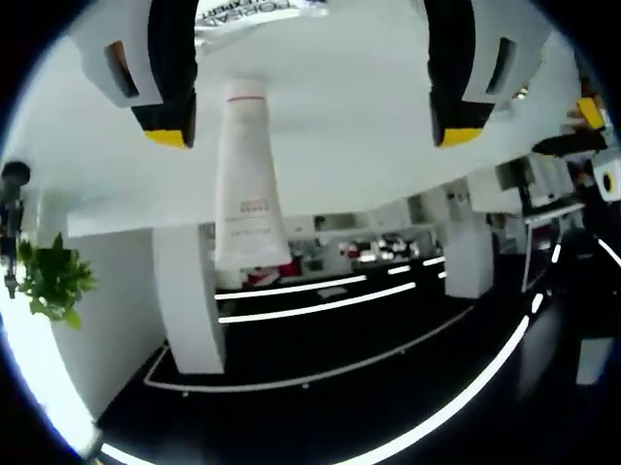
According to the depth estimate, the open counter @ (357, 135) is 1 ft from the camera.
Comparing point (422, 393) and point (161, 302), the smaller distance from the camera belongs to point (422, 393).
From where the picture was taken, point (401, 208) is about 9 ft away.
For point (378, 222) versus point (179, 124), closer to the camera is point (179, 124).
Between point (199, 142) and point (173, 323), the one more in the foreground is point (199, 142).
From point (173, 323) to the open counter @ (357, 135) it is 10 ft.
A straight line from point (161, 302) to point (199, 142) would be 9 ft long.
